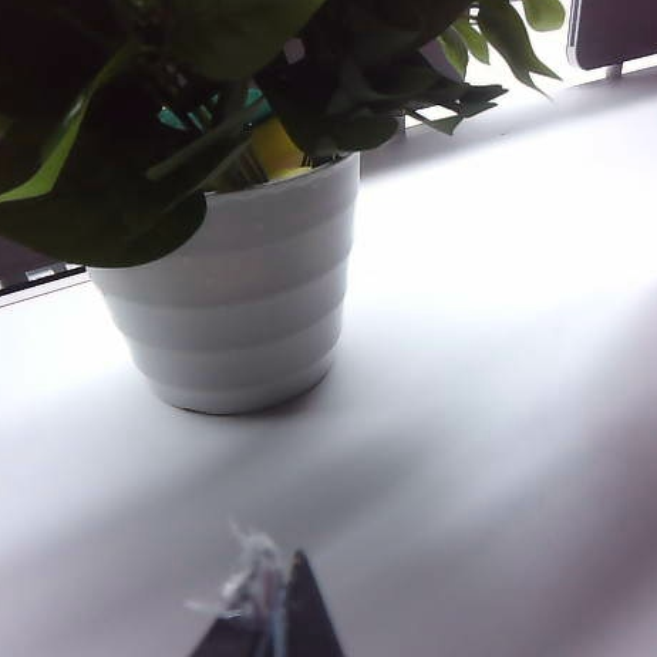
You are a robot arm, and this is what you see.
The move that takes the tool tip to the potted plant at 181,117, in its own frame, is 0.05 m to the left, 0.03 m up and 0.16 m forward.
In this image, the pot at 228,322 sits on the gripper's left.
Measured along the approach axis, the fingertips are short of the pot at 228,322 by 0.20 m.
